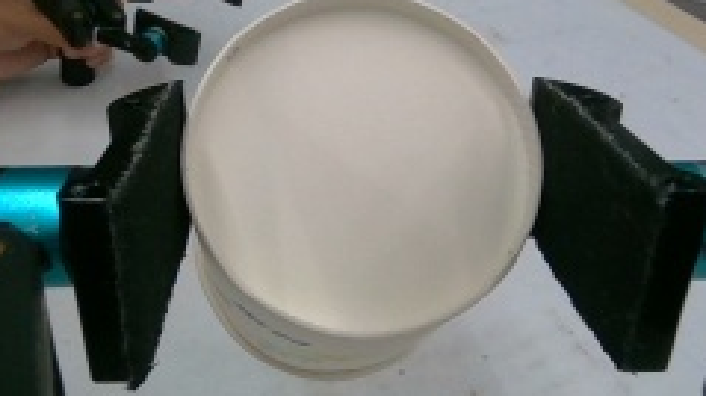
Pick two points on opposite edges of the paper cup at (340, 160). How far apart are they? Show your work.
True span ≈ 5.4 cm
Edge pixels: (247, 31), (450, 314)
Span in pixels = √((450 - 247)² + (314 - 31)²) = 348 px
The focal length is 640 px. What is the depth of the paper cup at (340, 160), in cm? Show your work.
Depth = focal length · true span / span in pixels = 640 · 5.4 / 348 = 9.9 cm
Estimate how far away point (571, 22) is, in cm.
51.5
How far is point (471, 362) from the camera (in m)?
0.276
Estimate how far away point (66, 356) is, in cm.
28.8
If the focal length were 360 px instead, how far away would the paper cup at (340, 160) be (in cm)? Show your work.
Depth = focal length · true span / span in pixels = 360 · 5.4 / 348 = 5.6 cm
